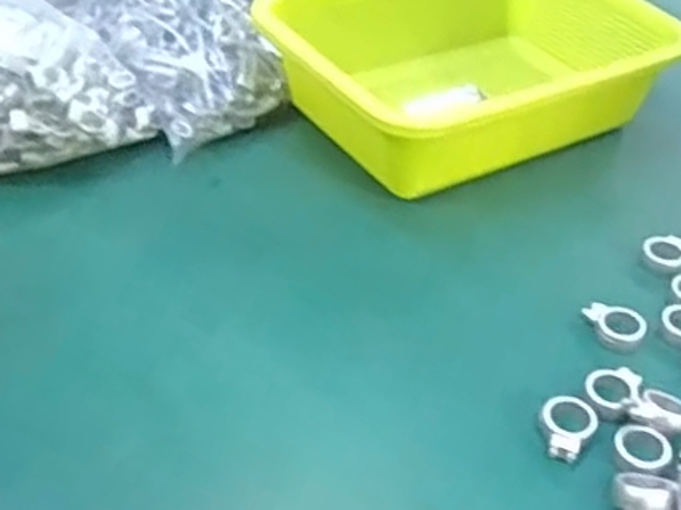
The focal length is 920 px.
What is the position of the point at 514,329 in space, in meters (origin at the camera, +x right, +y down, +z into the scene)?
(0.091, 0.039, 0.479)

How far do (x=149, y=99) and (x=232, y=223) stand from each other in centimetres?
12.4

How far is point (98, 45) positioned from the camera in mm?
606

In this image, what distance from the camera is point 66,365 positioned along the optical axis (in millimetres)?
443

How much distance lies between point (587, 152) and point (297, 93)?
20.8 centimetres

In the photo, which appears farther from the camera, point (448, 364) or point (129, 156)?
point (129, 156)

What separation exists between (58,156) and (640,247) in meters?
0.357

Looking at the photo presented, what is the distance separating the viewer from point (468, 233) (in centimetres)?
54.7

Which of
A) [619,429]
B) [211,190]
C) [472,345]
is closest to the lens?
[619,429]

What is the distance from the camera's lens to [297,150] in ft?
1.973

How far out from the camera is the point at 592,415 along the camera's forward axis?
16.79 inches

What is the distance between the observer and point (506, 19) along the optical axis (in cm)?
72.8

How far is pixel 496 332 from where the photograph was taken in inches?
18.76

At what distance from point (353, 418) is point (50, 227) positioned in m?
0.218

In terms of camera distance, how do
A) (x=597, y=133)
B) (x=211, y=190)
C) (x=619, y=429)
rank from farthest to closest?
(x=597, y=133)
(x=211, y=190)
(x=619, y=429)

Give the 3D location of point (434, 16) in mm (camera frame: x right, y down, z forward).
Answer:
(71, -181, 692)

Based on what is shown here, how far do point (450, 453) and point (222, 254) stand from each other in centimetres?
16.9

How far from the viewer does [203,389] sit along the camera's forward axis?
1.420ft

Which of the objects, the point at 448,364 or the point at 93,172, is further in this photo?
the point at 93,172

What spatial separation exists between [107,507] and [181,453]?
0.037 m

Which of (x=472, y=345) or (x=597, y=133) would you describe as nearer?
(x=472, y=345)

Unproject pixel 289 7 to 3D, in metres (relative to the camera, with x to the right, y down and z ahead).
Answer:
(-0.035, -0.169, 0.629)

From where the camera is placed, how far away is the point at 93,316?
467mm
